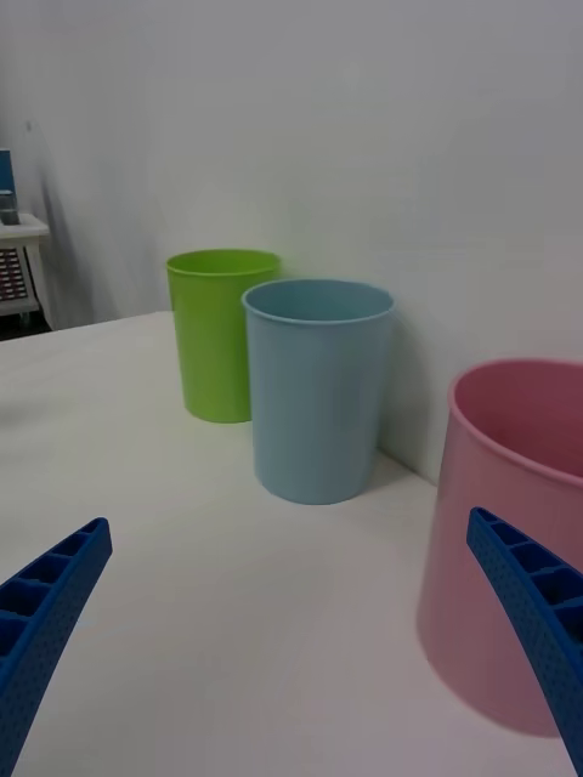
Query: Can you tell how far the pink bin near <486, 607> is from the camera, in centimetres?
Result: 31.1 centimetres.
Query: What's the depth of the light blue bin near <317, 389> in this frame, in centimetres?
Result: 48.1 centimetres.
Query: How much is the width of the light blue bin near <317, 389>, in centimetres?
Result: 14.6 centimetres.
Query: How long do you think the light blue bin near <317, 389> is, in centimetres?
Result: 26.6 centimetres.
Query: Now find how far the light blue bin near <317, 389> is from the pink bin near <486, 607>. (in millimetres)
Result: 245 millimetres.
